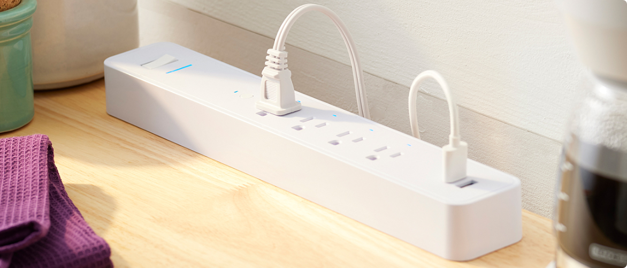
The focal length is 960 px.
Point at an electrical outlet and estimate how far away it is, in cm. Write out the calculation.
Location: (318, 153)
Endpoints: (105, 68), (521, 234)
Size in pixels = sqrt((521 - 105)^2 + (234 - 68)^2) = 448 px
Actual size ≈ 31.0 cm
Distance from the camera = focal length * actual size / size in pixels = 960 * 31.0 / 448 = 66.4 cm
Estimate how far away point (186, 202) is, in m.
0.67
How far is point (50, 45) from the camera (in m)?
0.80
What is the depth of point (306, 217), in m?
0.65
